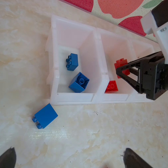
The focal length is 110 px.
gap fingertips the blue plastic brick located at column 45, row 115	141 mm
